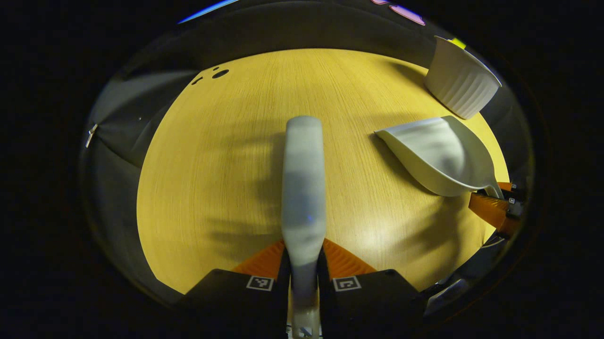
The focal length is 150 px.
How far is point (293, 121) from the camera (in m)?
0.138
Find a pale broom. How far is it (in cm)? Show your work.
Pixel: (303, 188)
Opposite edges: (281, 227), (326, 227)
Apparent span = 326 − 281 = 45 px
Real span ≈ 3.3 cm
Distance from the camera = focal length × real span ÷ apparent span = 150 × 3.3 ÷ 45 = 11.0 cm
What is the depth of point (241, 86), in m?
0.234
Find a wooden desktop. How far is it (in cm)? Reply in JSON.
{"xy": [222, 155], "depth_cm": 18.2}
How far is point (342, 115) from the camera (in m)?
0.198
